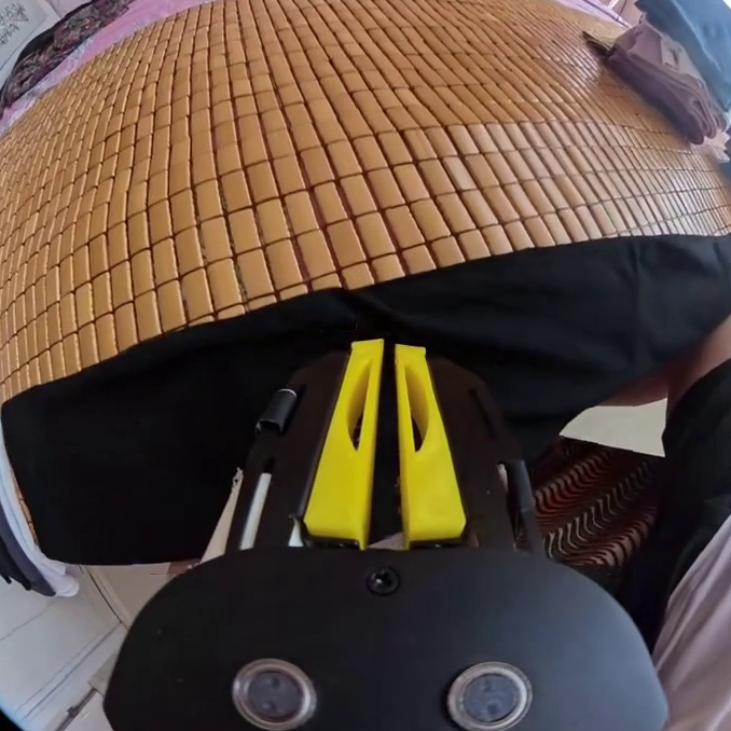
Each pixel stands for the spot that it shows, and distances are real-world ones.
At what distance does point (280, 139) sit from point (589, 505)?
54.2 centimetres

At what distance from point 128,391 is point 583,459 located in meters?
0.59

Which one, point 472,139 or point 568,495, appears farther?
point 568,495

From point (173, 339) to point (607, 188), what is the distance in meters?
0.45

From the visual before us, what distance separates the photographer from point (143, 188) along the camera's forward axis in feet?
0.69

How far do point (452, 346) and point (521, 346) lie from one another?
54 mm

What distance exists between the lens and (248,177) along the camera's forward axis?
0.21 m

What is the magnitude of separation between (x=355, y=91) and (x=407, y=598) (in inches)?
14.79

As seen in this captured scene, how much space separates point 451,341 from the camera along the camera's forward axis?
204 millimetres

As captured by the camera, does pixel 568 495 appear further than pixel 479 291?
Yes

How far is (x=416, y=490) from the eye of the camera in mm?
69

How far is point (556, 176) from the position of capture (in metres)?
0.23

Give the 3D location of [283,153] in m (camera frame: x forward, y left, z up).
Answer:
(0.218, 0.076, 0.180)

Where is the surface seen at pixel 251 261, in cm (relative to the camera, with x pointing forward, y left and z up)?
(21.0, 8.6, 7.6)

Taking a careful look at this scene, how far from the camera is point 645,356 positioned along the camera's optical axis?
8.41 inches

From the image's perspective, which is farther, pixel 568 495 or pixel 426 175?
pixel 568 495

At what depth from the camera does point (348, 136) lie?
0.22 metres

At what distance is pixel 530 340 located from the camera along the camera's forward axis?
205 mm

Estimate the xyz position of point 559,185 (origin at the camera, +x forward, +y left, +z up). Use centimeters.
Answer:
(23.1, -19.3, 18.0)

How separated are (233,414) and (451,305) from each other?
170 mm

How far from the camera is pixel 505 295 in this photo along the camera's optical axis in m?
0.21
